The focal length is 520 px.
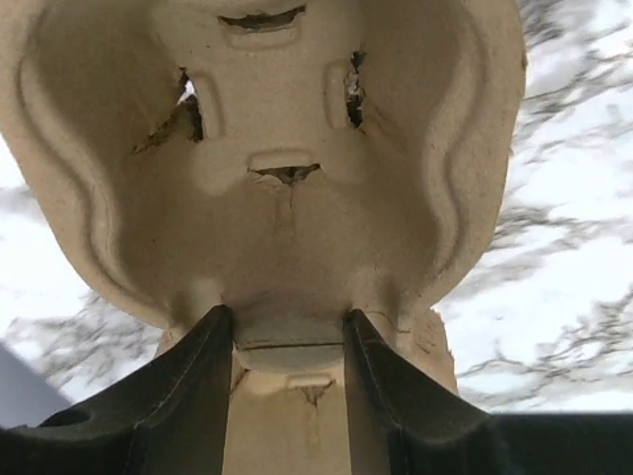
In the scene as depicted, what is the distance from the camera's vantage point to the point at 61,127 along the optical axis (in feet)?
0.373

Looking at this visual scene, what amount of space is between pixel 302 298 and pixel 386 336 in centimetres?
2.7

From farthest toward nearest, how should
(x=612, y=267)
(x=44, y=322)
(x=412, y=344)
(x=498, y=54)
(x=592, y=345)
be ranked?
(x=44, y=322) → (x=592, y=345) → (x=612, y=267) → (x=412, y=344) → (x=498, y=54)

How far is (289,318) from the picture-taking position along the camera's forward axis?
15.0 cm

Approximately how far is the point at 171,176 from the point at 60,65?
0.056 metres

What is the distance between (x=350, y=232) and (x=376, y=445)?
84mm

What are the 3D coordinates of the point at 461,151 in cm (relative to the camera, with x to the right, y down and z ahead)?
(3.2, -1.9, 11.6)

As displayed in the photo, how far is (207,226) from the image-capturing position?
166 millimetres

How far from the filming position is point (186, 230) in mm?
163

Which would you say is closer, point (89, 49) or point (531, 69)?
point (89, 49)

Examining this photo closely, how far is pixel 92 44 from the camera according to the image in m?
0.117

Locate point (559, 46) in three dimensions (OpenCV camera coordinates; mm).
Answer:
(108, -85, 232)

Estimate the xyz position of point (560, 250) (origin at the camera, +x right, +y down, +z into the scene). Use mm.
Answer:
(134, 7, 284)

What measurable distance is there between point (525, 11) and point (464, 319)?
174 mm

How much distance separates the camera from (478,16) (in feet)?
0.322

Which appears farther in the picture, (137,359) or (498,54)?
(137,359)

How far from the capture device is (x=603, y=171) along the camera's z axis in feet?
0.847

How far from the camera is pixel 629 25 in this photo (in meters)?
0.224

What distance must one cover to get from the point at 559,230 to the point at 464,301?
0.067 m

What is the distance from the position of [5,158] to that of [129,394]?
27.0 cm

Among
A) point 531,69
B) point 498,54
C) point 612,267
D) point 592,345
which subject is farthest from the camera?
point 592,345

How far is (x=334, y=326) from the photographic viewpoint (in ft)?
0.491

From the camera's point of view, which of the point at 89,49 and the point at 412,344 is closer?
the point at 89,49
